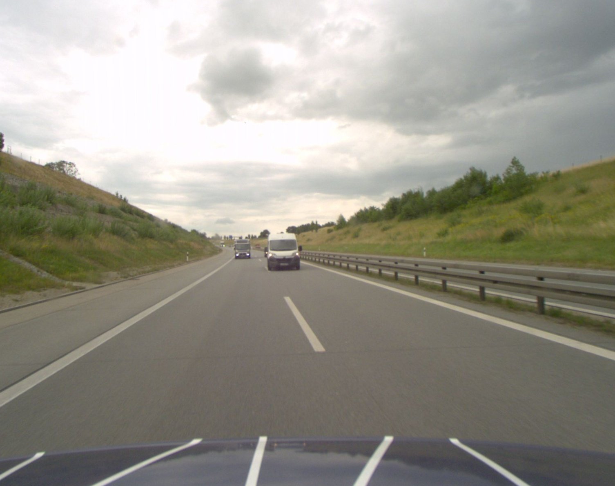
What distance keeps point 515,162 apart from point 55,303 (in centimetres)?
6231

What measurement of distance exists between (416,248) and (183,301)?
44.3m

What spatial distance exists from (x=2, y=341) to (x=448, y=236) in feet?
162

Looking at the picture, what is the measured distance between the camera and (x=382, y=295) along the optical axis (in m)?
12.0

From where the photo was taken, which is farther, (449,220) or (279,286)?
(449,220)

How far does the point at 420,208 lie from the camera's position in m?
75.9

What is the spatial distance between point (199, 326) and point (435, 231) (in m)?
53.2

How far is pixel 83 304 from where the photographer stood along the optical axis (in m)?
11.2

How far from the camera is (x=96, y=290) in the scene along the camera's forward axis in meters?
14.6

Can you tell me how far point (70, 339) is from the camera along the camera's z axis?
670 centimetres

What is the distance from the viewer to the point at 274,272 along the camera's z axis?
2322cm

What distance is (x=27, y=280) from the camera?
12.9 m

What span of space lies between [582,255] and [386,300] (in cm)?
2220

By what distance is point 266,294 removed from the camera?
41.7ft

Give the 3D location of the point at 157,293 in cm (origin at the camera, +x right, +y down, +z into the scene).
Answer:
(-586, 194, 1366)

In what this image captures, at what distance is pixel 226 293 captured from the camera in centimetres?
1325

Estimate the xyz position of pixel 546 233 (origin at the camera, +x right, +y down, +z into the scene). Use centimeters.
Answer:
(1909, -70, 3315)

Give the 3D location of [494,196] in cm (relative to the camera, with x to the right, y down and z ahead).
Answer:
(2875, -728, 6321)

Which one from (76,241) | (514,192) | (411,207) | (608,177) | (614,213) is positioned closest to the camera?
(76,241)

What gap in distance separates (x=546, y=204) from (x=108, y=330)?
1884 inches

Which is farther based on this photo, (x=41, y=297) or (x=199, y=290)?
(x=199, y=290)

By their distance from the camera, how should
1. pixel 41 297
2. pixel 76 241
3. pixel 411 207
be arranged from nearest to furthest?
pixel 41 297 → pixel 76 241 → pixel 411 207

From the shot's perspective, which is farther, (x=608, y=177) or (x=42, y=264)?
(x=608, y=177)
